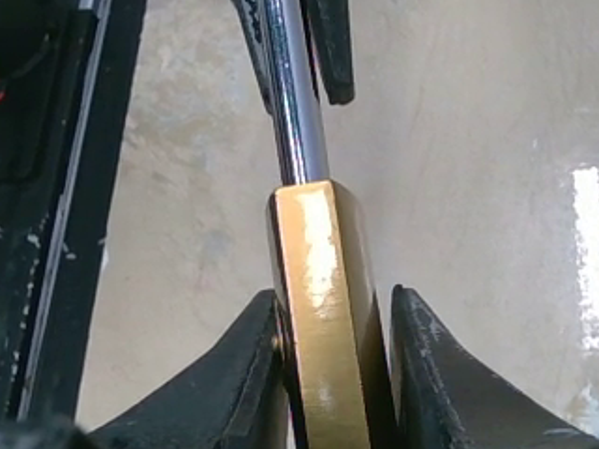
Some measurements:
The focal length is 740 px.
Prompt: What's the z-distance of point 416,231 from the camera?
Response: 39.2 centimeters

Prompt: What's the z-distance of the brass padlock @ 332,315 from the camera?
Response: 10.6 centimeters

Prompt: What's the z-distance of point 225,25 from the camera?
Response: 48.0 centimeters

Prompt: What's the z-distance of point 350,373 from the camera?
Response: 10.3 centimeters

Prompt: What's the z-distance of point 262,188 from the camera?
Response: 42.9 centimeters

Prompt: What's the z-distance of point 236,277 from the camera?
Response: 41.3 centimeters

